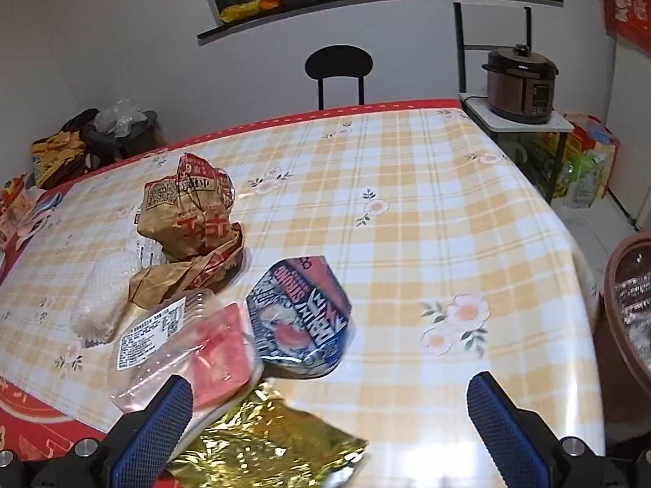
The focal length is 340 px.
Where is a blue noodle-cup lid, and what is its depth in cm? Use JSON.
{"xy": [301, 320], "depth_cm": 29.0}
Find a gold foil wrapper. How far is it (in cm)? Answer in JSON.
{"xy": [268, 458], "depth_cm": 22.4}
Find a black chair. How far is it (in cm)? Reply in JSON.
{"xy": [339, 66], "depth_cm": 94.0}
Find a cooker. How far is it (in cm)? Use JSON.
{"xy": [523, 82], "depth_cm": 87.7}
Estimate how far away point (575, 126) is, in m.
1.189
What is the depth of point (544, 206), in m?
0.296
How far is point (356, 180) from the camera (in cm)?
44.1
